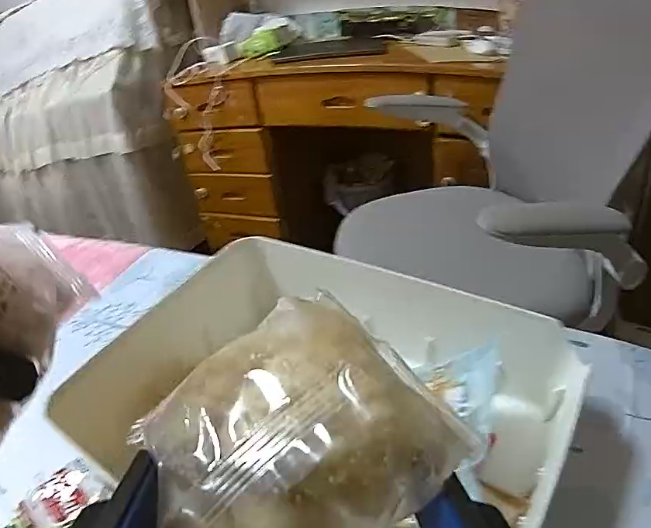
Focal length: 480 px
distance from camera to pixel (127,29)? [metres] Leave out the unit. 1.319
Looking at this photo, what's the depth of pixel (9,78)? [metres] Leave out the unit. 1.643
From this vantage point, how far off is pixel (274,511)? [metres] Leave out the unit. 0.090
